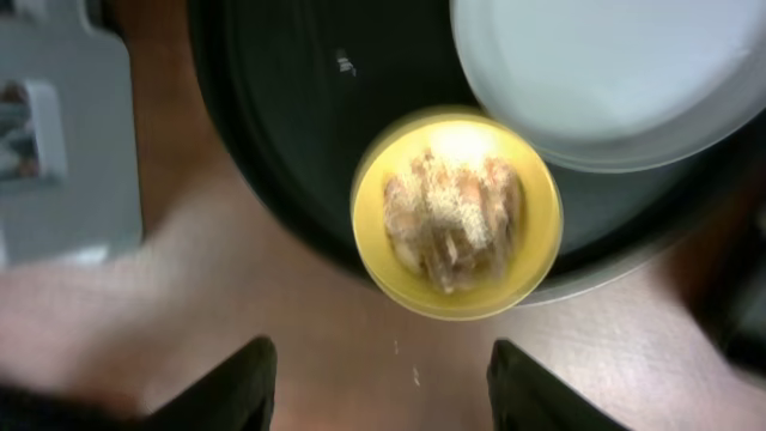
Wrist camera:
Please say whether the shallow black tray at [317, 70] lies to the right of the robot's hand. No.
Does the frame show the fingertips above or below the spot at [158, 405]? Above.
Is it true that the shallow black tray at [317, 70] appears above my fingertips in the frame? Yes.
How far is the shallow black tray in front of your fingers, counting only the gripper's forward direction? About 22 cm.
